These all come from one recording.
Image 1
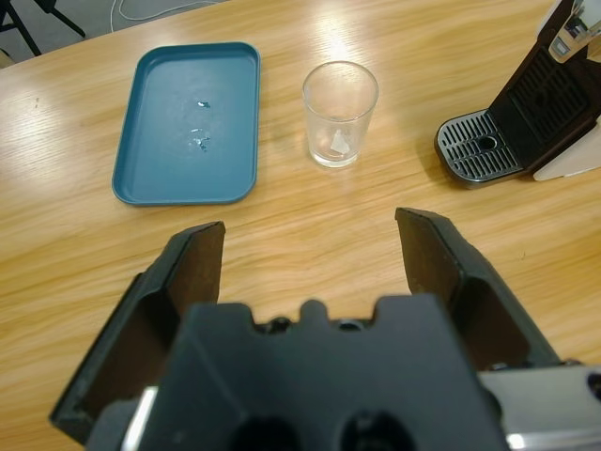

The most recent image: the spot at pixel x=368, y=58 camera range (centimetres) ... 38.0
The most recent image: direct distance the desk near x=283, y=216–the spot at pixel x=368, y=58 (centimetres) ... 25.5
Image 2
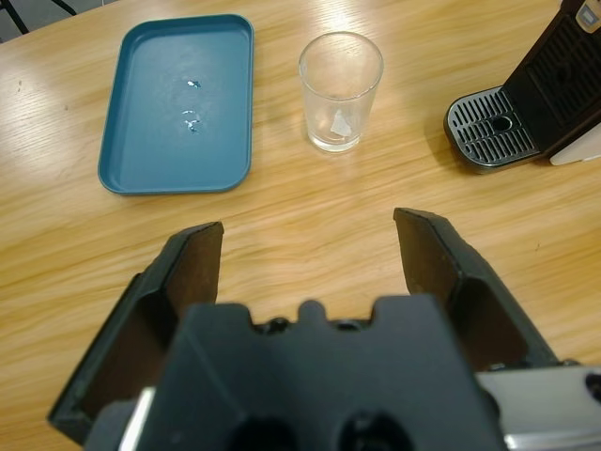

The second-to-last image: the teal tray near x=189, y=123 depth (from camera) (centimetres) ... 35.7
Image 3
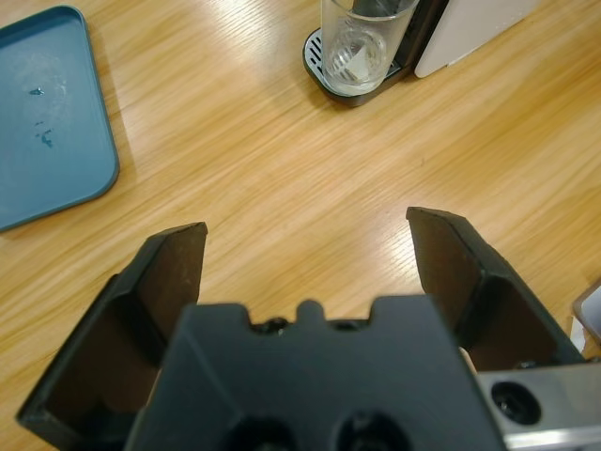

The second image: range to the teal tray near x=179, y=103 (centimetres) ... 33.2
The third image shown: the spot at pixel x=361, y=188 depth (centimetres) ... 28.1
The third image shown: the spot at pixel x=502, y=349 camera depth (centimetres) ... 7.5
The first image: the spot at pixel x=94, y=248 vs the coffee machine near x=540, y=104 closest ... coffee machine near x=540, y=104
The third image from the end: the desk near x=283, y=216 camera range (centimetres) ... 31.9
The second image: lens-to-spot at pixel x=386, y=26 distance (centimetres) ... 34.7
